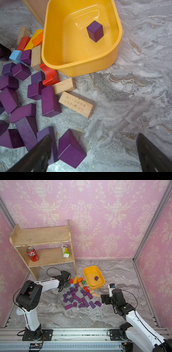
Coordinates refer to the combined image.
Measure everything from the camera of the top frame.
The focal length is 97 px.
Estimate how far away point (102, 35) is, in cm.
24.8
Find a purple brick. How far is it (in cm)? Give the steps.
Position in the image: (71, 148)
Edges: (59, 139), (82, 160)
Size in the image = √((82 − 59)² + (160 − 139)²) = 31 px
True size ≈ 5.6 cm
Distance = focal length × true size ÷ size in the image = 97 × 5.6 ÷ 31 = 17.5 cm
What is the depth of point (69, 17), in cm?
31.4
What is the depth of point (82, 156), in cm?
17.0
